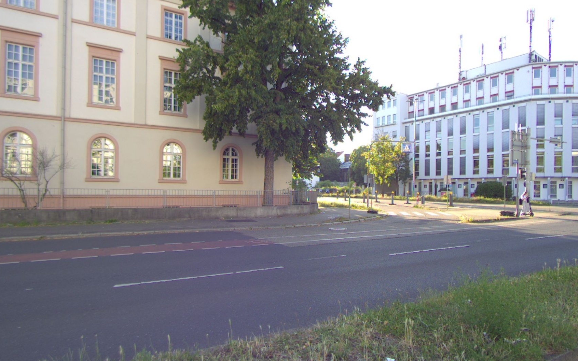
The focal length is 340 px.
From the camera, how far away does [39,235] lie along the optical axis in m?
10.8

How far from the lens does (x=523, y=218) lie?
58.8ft

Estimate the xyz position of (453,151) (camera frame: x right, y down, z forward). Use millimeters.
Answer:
(30997, -5288, 62975)

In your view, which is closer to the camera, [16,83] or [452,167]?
[16,83]

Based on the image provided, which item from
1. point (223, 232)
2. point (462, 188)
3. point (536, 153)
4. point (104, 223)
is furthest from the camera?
point (462, 188)

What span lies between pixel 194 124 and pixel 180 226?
9.10m

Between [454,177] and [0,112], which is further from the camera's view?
[454,177]

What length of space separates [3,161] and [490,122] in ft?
211

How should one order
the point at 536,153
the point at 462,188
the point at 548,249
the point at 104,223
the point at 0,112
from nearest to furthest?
the point at 548,249 → the point at 104,223 → the point at 0,112 → the point at 536,153 → the point at 462,188

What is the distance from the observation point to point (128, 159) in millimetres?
18613

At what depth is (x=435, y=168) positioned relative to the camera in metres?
66.8

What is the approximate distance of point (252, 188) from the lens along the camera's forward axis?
22.1m

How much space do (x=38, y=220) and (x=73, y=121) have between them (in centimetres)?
621

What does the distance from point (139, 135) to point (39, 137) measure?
452 centimetres

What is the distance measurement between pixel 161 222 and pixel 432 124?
6376 centimetres

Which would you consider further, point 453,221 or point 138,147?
point 138,147

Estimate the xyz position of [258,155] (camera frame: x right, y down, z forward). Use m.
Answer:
(-2.04, -1.57, 22.33)

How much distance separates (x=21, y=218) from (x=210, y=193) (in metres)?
9.38

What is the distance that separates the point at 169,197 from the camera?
1955cm

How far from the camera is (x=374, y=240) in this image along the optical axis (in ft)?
32.5

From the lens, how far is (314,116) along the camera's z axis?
59.3ft

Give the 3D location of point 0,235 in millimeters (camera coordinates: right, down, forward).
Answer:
(-8811, 1630, 10400)

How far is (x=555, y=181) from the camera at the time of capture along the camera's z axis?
5322 cm
